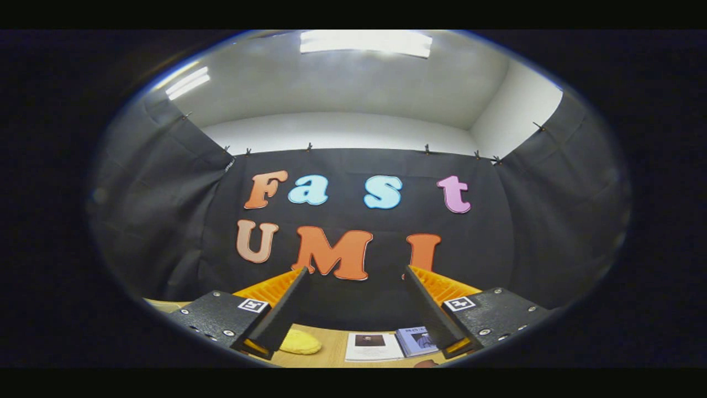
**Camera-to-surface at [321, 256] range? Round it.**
58cm

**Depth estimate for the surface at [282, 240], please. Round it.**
63cm

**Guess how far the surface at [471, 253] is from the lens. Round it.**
48cm

